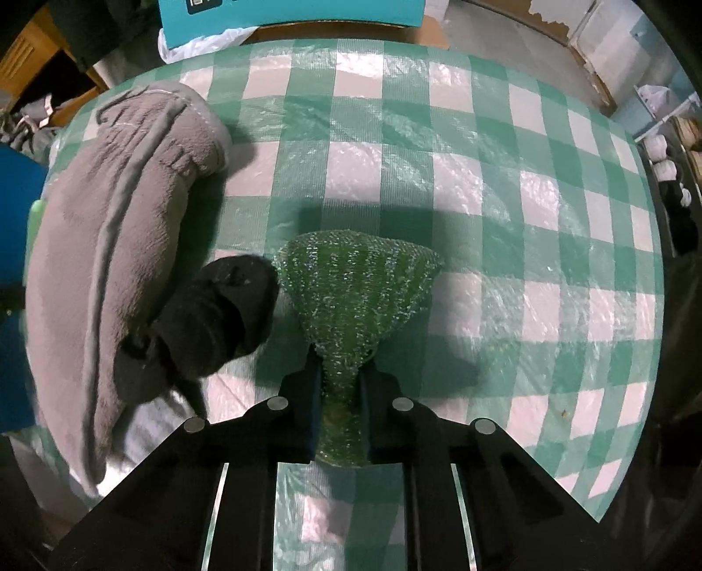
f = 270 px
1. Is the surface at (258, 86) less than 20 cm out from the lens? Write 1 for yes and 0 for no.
1
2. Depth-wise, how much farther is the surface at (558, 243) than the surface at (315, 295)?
approximately 2.5 cm
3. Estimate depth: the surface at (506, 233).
approximately 13.3 cm
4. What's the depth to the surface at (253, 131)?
approximately 14.1 cm
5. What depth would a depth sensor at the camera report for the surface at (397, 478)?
approximately 12.2 cm
